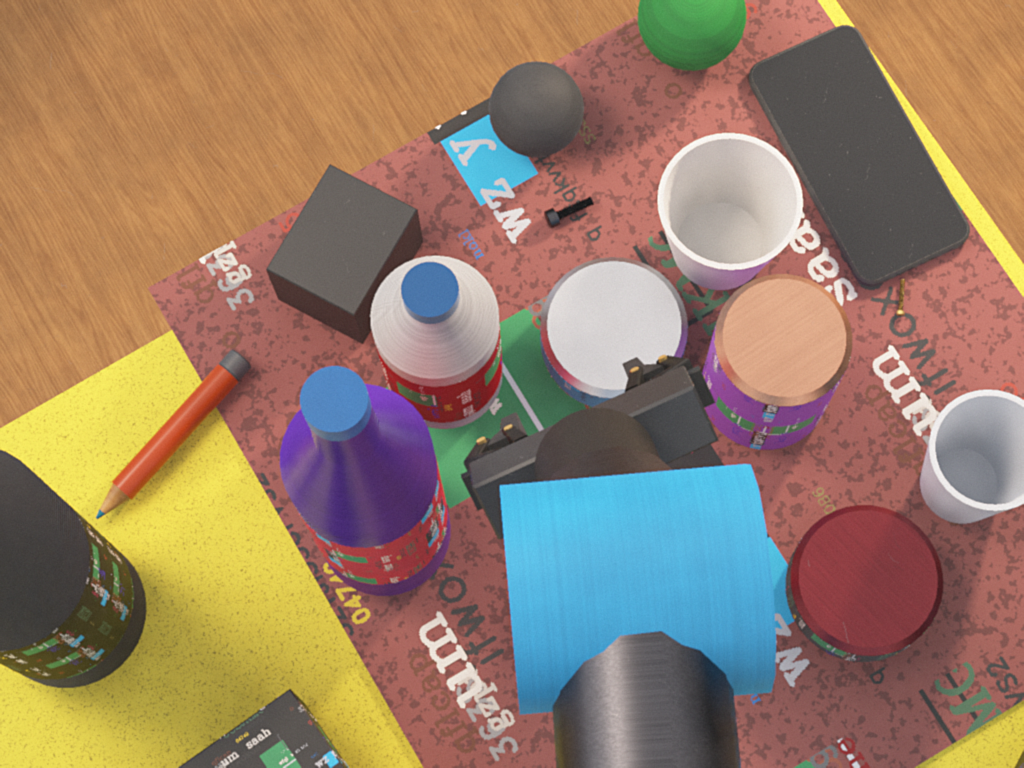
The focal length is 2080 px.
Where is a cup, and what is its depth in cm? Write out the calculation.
Location: (728, 208)
Opposite edges: (674, 257), (778, 152)
Size in pixels = sqrt((778 - 674)^2 + (257 - 152)^2) = 148 px
Actual size: about 8.4 cm
Depth = focal length * actual size / size in pixels = 2080 * 8.4 / 148 = 118.1 cm
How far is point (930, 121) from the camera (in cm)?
219.6
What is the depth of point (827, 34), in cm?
126.9
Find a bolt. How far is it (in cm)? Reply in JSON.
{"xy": [566, 211], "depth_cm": 124.2}
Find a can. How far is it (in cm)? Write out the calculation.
Location: (776, 360)
Opposite edges: (712, 339), (837, 384)
Size in pixels = sqrt((837 - 712)^2 + (384 - 339)^2) = 133 px
Actual size: about 7.1 cm
Depth = focal length * actual size / size in pixels = 2080 * 7.1 / 133 = 111.0 cm
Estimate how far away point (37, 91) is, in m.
2.220
